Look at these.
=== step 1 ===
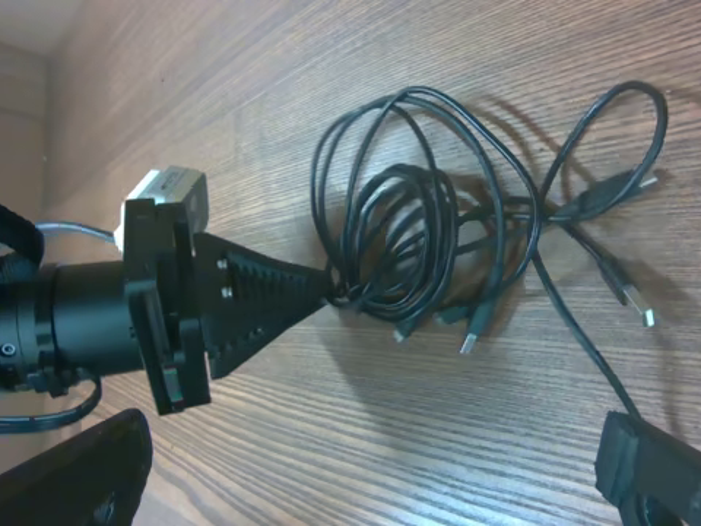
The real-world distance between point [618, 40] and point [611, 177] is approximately 2.3 inches.
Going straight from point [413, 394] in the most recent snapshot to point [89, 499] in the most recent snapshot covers 8.2 inches.
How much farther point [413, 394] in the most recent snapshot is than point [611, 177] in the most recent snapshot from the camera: 2.9 inches.
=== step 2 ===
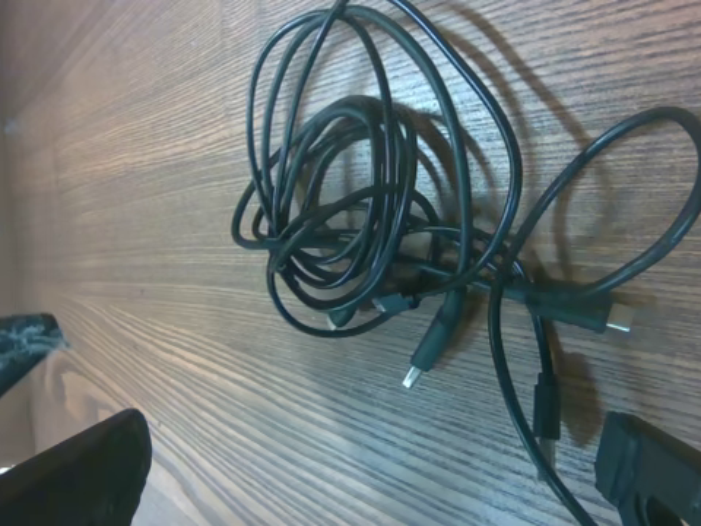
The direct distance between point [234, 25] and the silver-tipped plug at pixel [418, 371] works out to 8.5 inches.
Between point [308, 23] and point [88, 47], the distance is 12.7 inches.
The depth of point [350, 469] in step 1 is 11.9 inches.
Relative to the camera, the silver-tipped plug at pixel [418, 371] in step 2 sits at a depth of 7.4 inches.
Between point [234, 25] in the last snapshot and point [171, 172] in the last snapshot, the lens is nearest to point [234, 25] in the last snapshot.
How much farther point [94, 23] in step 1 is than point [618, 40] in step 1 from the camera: 19.4 inches.
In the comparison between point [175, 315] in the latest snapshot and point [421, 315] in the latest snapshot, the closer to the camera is point [421, 315] in the latest snapshot.
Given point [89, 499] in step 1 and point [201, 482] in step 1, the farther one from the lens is point [201, 482] in step 1.
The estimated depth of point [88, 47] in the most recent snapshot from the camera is 17.3 inches.
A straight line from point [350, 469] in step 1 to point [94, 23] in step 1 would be 27.8 inches long.
